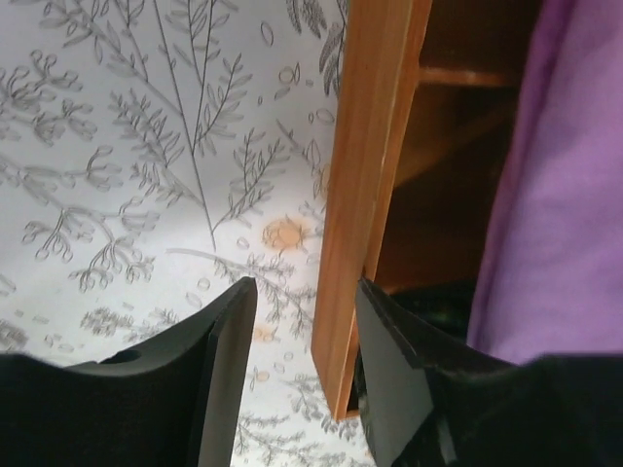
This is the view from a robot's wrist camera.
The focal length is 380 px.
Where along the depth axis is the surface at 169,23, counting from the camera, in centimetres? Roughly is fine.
Roughly 13 cm.
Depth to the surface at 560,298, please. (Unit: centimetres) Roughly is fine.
Roughly 11 cm.
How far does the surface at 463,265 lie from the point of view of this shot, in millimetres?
Roughly 178 mm.
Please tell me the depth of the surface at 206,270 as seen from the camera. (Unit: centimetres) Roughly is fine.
Roughly 19 cm.
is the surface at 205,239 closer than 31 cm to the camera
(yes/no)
Yes.
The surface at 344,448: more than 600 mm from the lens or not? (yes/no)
No.
